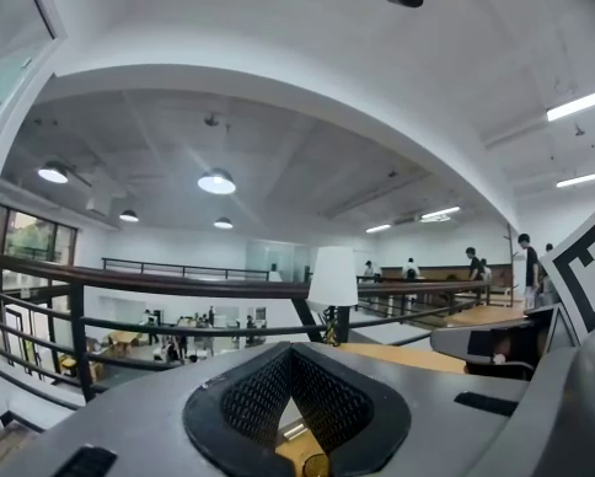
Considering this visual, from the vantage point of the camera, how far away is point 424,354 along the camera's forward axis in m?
0.577

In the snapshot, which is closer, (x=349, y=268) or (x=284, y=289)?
(x=349, y=268)

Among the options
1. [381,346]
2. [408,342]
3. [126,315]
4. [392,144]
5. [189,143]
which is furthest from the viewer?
[126,315]

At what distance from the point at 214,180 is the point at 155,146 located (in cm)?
214.1

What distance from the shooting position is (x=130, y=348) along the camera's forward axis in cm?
352.4

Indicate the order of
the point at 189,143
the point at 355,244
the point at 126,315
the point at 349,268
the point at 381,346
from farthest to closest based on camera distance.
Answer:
the point at 355,244, the point at 126,315, the point at 189,143, the point at 381,346, the point at 349,268

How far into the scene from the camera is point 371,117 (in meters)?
1.173

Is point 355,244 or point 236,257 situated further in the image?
point 355,244

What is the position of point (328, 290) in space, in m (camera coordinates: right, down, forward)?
(0.091, 0.150, 0.522)

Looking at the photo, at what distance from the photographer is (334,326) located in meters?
0.554

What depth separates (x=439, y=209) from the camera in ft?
15.486

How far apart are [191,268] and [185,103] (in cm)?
406.1

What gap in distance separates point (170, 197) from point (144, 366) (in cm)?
509.5

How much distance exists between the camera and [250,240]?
5595mm

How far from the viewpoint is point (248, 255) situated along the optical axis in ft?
18.076

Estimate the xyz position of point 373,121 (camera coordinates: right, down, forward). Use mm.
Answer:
(552, -859, 1209)

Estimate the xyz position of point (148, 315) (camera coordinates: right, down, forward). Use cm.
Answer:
(-413.2, 208.2, 402.1)

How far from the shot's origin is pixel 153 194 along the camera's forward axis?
4.276 metres

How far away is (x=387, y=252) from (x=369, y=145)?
4368mm

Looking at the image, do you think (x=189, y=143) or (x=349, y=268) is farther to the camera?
(x=189, y=143)

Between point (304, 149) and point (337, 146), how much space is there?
0.647 meters

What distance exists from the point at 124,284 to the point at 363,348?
1010 mm

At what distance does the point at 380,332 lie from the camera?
3218 millimetres
